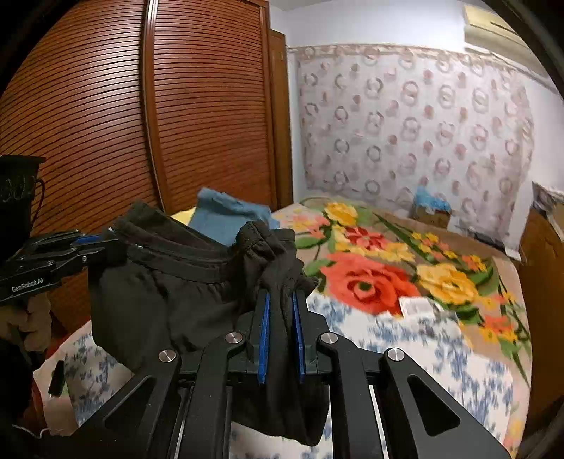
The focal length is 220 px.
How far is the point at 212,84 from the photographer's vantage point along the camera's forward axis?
75.4cm

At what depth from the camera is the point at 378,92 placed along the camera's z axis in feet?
4.452

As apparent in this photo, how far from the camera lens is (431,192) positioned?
1463 mm

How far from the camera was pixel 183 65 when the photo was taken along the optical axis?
61.0 cm

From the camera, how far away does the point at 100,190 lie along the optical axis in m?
0.586

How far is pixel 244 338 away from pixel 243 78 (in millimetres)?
1164

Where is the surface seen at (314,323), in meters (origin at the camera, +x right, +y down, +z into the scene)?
(0.015, 0.036, 0.094)

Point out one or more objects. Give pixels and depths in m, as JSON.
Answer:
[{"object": "bed", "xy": [440, 353], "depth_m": 0.232}, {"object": "wardrobe doors", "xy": [116, 117], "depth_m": 0.529}]

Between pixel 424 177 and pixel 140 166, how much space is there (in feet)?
6.187

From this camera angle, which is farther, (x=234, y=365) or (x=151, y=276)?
(x=151, y=276)

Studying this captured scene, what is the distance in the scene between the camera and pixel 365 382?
0.055 meters

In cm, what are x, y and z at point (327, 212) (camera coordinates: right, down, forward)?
(25.4, -16.6, 119.1)

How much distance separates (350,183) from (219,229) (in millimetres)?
1817

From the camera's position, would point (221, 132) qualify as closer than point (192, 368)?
No

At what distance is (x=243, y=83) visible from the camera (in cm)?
87.1

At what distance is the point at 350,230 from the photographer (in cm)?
104.9

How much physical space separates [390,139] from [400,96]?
391mm
